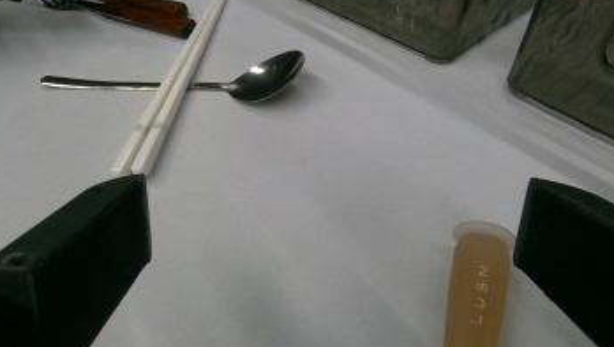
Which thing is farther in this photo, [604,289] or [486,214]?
[486,214]

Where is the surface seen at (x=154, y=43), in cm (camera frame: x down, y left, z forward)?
(-9.6, 11.2, 27.4)

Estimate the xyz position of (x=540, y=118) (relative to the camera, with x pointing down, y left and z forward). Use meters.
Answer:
(-0.027, -0.113, 0.188)

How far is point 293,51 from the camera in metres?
0.210

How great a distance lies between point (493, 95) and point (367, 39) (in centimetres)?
8.7

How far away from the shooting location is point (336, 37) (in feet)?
0.830

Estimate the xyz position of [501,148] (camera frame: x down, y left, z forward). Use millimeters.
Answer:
(-11, -89, 178)

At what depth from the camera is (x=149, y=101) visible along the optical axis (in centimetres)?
22.9

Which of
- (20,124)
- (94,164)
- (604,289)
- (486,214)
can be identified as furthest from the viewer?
(20,124)

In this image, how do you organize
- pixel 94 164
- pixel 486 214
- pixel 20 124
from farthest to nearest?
pixel 20 124
pixel 94 164
pixel 486 214

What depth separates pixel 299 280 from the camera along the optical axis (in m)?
0.146

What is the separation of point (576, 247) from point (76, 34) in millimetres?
348

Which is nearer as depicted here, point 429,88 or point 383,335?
point 383,335

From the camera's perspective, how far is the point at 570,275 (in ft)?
0.264

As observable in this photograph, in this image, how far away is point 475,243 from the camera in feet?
0.447

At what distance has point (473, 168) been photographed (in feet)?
0.566

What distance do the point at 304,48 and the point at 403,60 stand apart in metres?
0.064

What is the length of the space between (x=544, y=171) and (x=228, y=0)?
0.257 m

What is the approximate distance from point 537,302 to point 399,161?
7.6 centimetres

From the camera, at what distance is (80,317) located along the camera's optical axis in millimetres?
63

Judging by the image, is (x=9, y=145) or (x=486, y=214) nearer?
(x=486, y=214)

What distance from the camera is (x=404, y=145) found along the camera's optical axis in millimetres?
185

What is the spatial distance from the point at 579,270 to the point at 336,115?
14.1 centimetres
